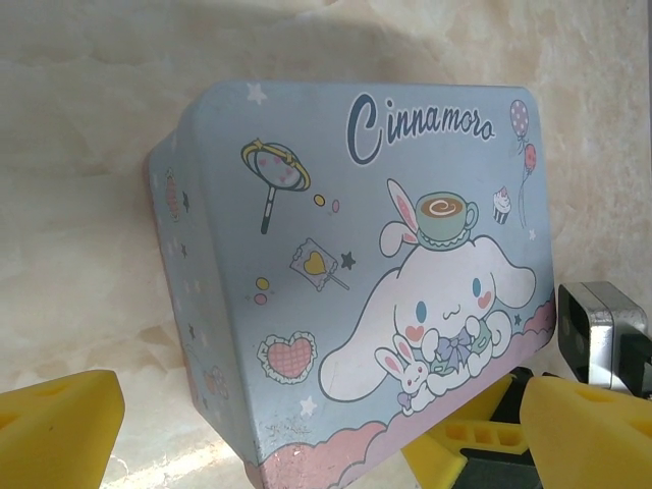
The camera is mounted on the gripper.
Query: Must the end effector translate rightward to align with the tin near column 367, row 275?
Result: Yes.
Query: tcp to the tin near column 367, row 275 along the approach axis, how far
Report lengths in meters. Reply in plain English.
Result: Moving straight along its axis, the tool tip reaches the level of the tin near column 367, row 275 after 0.046 meters.
